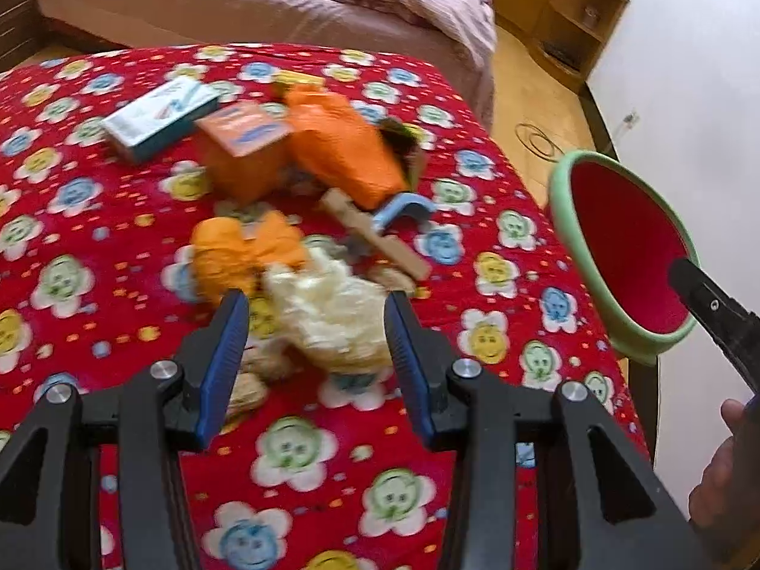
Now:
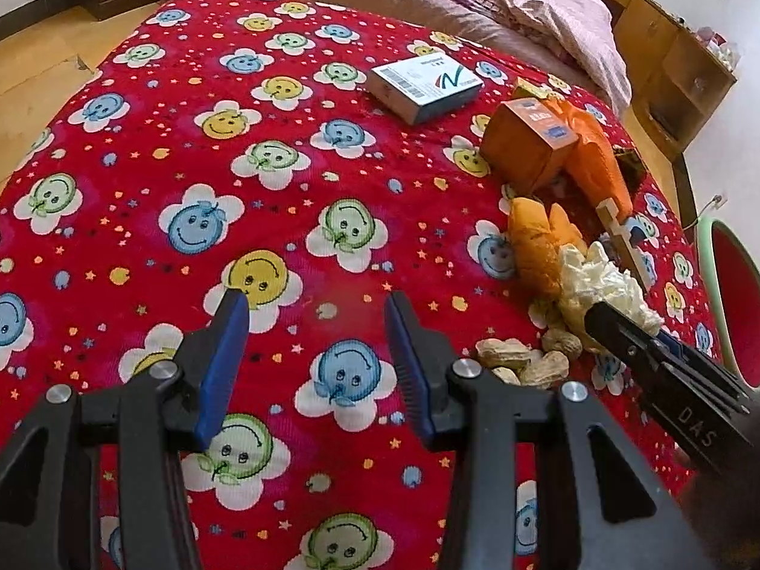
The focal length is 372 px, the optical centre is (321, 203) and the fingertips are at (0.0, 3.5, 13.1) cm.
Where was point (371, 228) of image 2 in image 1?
[79, 277]
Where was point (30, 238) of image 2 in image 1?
out of view
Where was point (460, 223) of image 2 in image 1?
[159, 255]
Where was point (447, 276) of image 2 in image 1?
[138, 309]
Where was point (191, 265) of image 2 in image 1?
out of view
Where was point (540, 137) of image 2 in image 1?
[225, 148]
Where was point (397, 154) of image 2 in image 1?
[112, 200]
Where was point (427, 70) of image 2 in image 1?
[156, 103]
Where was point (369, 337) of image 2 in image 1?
[75, 369]
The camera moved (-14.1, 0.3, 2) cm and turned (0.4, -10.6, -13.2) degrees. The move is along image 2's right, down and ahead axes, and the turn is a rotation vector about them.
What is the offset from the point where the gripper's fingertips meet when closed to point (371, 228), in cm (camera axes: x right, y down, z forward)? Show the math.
Same point in image 1: (79, 277)
Lens distortion: too large to triangulate
Depth ≈ 18.9 cm
Right of the camera = (x - centre x) · depth / focal length = (371 - 321) · 18.9 / 372 = 2.5 cm
Down from the camera = (y - centre y) · depth / focal length = (228 - 203) · 18.9 / 372 = 1.3 cm
Offset = (right, down, depth) - fingertips = (2.5, 1.3, 18.9) - (0.0, 3.5, 13.1) = (2.5, -2.2, 5.8) cm
Between the fingers? no
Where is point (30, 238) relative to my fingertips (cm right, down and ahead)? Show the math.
Same point in image 1: out of view, so can't triangulate
Depth ≈ 14.6 cm
Right of the camera ≈ -14.8 cm
Down from the camera ≈ 1.8 cm
Offset = (right, down, depth) - fingertips = (-14.8, 1.8, 14.6) - (0.0, 3.5, 13.1) = (-14.8, -1.7, 1.5) cm
Between the fingers? no
